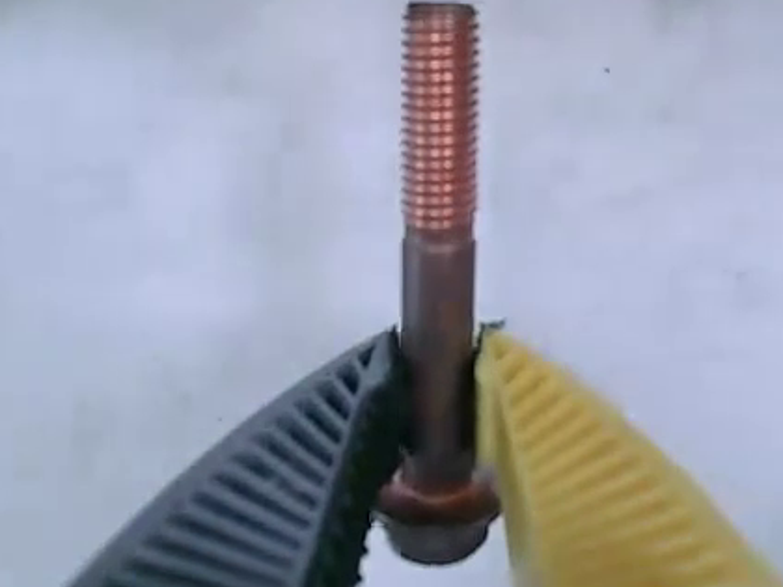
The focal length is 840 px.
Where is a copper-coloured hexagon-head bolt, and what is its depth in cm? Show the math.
Position in the image: (437, 505)
Opposite edges: (438, 4), (438, 563)
Size in the image = 563 - 4 = 559 px
Real size ~ 8.4 cm
Distance = focal length * real size / size in the image = 840 * 8.4 / 559 = 12.6 cm
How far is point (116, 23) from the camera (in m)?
0.153
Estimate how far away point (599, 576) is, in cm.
8.7
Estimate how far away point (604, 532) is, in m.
0.092
